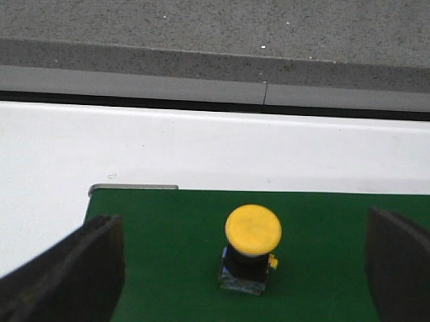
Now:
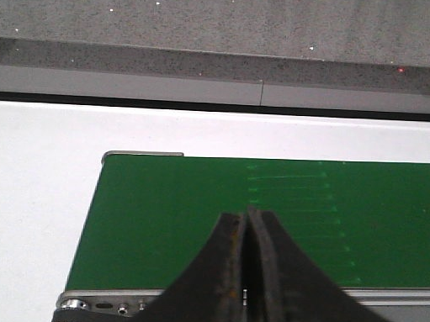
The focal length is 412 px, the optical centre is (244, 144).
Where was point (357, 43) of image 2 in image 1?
[373, 37]
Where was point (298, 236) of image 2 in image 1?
[300, 295]
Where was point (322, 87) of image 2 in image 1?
[332, 88]
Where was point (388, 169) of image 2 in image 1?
[401, 203]
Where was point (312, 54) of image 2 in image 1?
[322, 53]
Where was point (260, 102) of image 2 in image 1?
[264, 102]
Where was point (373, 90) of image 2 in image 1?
[388, 91]
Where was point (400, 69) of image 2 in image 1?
[420, 72]
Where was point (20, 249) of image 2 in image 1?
hidden
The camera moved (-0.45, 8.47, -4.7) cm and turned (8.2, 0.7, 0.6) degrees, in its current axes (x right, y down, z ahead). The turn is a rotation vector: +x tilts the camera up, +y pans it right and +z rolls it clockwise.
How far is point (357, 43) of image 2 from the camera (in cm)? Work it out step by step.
Match in image 1: (373, 37)
Lens distortion: small
With the camera's turn undone = (373, 37) rotated by (-8.2, -0.7, -0.6) degrees = (363, 97)
Shift in y = 97 - 43 = 54 px
Pixels from centre = 97 - 144 = -47 px
Depth = (focal length · move down - pixels from centre · move ahead) / shift = (412 · 8.47 - (-47) · (-4.7)) / 54 = (3489.64 - 220.9) / 54 = 3268.74 / 54 = 60.5 cm
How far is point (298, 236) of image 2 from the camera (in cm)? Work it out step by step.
Match in image 1: (300, 295)
Lens distortion: small
With the camera's turn undone = (300, 295) rotated by (-8.2, -0.7, -0.6) degrees = (300, 365)
Shift in y = 365 - 236 = 129 px
Pixels from centre = 365 - 144 = 221 px
Depth = (focal length · move down - pixels from centre · move ahead) / shift = (412 · 8.47 - 221 · (-4.7)) / 129 = (3489.64 - (-1038.7)) / 129 = 4528.34 / 129 = 35.1 cm
